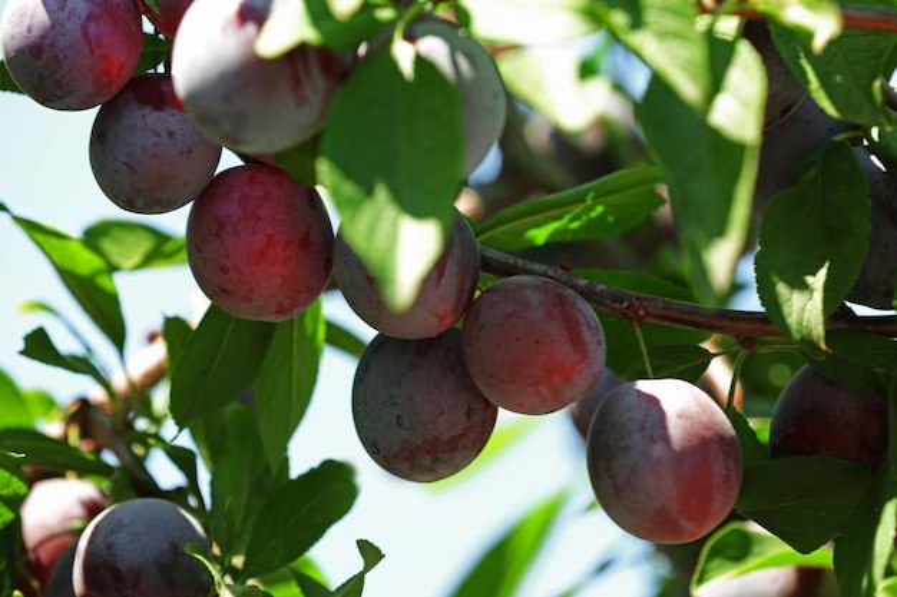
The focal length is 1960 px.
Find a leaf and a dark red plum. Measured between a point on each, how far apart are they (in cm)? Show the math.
Leaf: at (393, 166), depth ≈ 45.8 cm
Dark red plum: at (664, 460), depth ≈ 56.1 cm
Offset in the image plane ≈ 10.7 cm
Depth offset = 56.1 - 45.8 = 10.3 cm
Distance = √(offset in the image plane² + depth offset²) = √(10.7² + 10.3²) = 14.9 cm
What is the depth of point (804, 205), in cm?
57.9
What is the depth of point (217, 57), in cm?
48.9
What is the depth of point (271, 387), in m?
0.69
